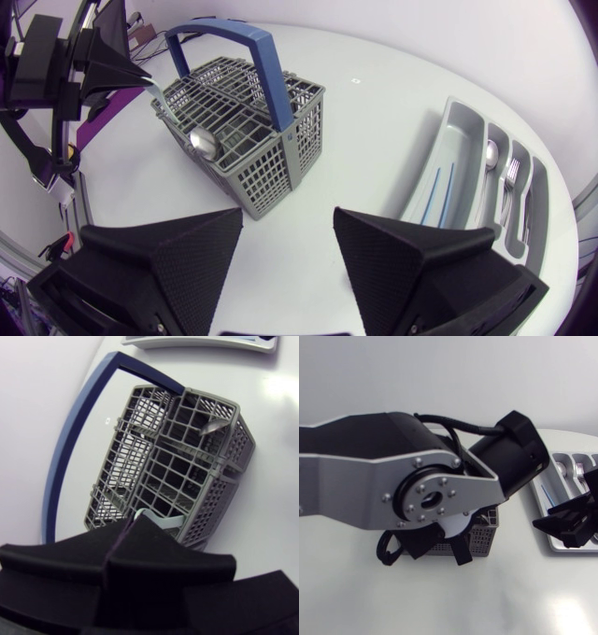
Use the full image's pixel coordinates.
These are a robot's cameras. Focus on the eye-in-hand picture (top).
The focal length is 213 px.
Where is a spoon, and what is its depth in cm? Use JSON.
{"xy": [203, 143], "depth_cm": 16.9}
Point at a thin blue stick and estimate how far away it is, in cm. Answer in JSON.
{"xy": [432, 196], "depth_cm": 25.0}
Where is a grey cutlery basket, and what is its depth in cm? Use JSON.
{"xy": [253, 140], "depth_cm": 19.2}
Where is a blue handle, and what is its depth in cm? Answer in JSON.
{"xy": [269, 66], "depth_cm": 14.9}
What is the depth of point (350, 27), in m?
0.600
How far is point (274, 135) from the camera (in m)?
0.191
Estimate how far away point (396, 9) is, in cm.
45.2
